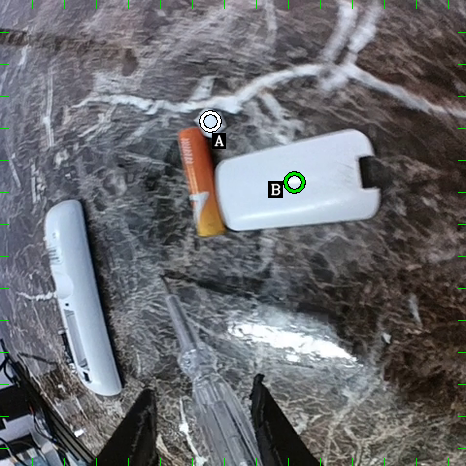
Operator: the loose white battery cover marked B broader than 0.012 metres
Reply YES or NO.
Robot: YES
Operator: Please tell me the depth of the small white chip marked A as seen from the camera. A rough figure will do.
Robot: 0.12 metres
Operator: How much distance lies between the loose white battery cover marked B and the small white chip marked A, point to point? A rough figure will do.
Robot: 0.04 metres
